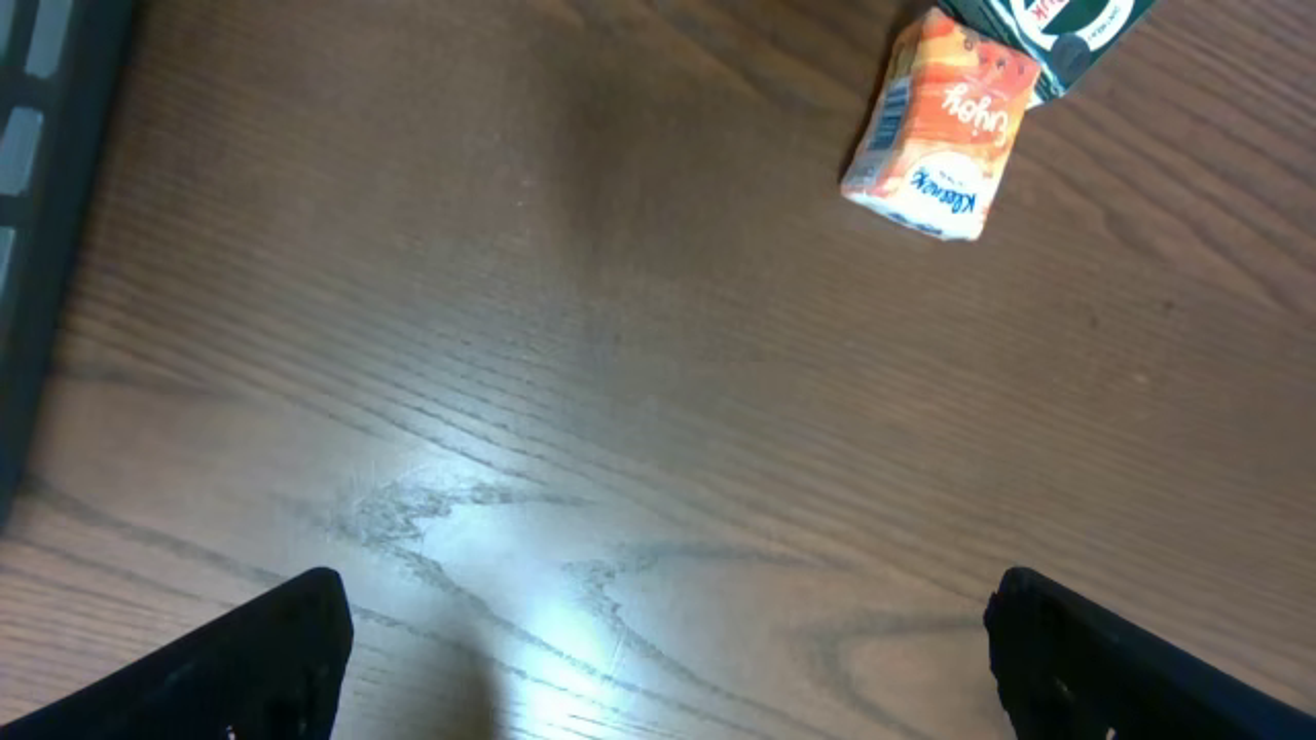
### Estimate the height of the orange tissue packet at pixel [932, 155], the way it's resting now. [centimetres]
3.5

